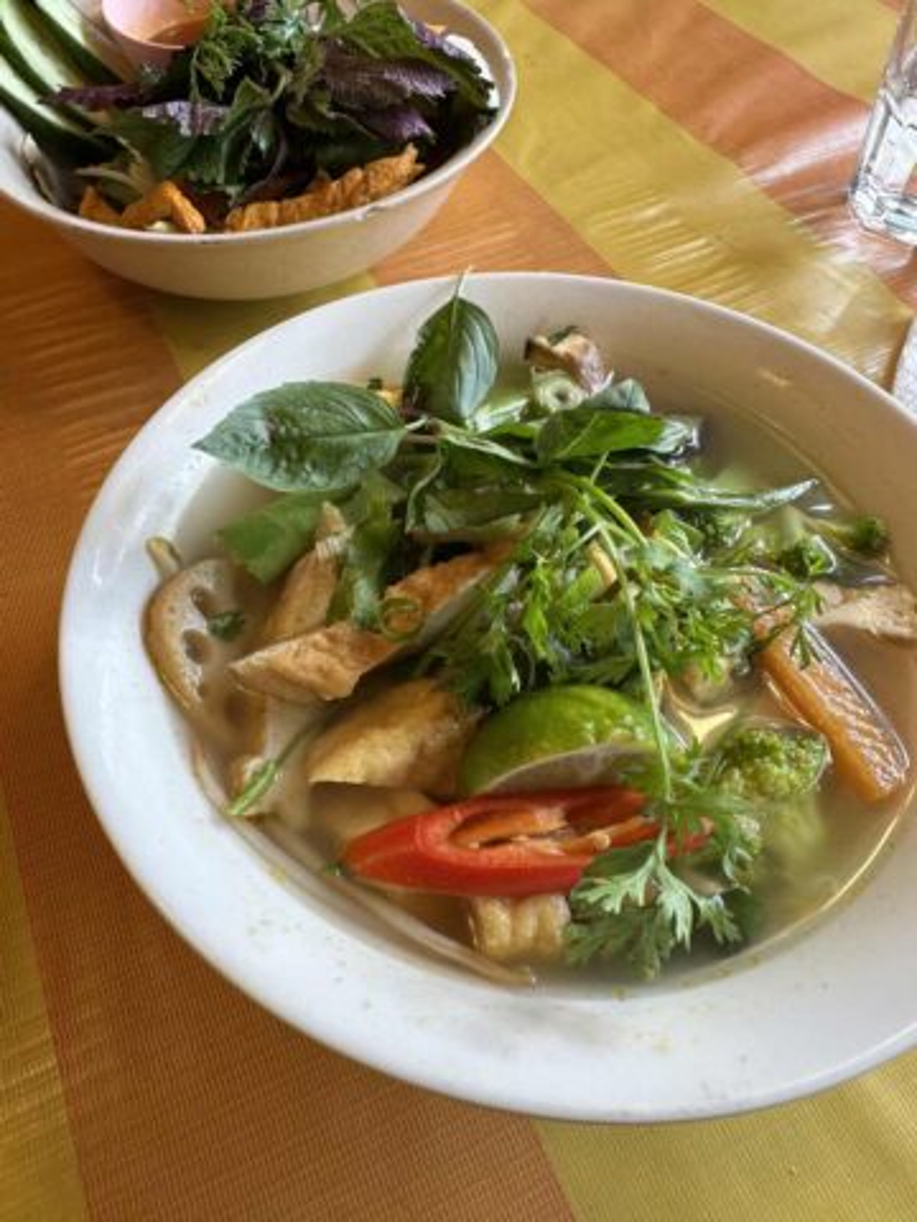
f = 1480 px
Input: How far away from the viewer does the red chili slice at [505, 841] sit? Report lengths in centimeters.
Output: About 34.3 centimeters from the camera.
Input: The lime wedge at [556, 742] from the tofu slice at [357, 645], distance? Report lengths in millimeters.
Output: I'd say 60 millimeters.
